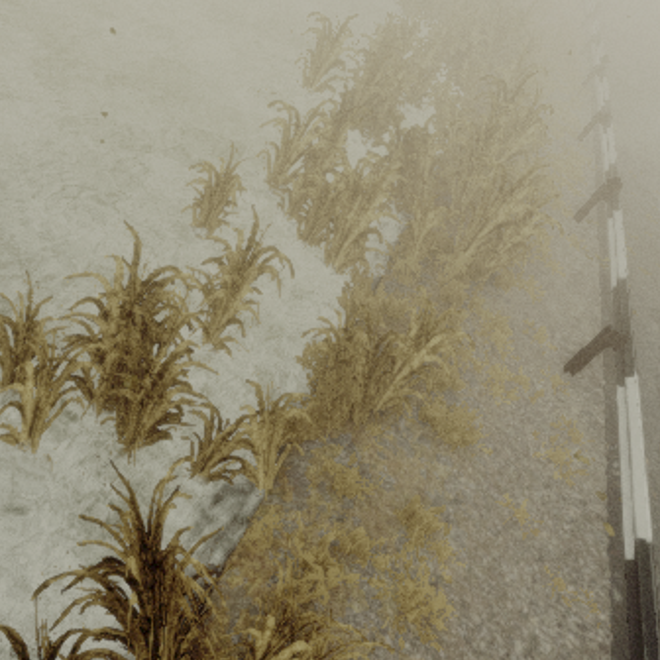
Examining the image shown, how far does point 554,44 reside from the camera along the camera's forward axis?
887 inches

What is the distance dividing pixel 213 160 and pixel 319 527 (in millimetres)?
6287

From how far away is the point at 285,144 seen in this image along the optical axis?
9031 mm

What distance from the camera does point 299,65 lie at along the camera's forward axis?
13843mm

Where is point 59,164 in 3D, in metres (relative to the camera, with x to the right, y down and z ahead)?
(-3.66, -2.26, 8.10)

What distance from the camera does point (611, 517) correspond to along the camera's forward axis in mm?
7477

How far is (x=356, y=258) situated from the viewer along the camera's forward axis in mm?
8612

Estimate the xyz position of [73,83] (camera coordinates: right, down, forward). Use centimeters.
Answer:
(-410, -395, 949)

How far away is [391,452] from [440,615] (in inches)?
62.2

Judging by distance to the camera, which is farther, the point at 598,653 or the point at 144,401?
the point at 598,653

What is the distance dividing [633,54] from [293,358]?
91.7 ft

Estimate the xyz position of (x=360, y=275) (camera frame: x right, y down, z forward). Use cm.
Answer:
(38, -75, 835)

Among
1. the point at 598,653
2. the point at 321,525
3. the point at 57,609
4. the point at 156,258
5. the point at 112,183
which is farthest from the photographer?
the point at 112,183

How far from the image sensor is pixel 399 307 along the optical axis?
8248 mm

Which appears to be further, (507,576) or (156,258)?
(156,258)

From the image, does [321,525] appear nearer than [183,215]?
Yes

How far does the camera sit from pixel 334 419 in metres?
6.55

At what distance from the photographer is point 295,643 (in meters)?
3.83

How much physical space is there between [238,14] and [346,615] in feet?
44.4

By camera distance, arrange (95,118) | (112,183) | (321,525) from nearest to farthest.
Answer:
(321,525), (112,183), (95,118)

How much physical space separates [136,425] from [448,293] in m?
4.96

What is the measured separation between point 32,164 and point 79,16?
4.88 m

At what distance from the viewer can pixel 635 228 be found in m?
13.6
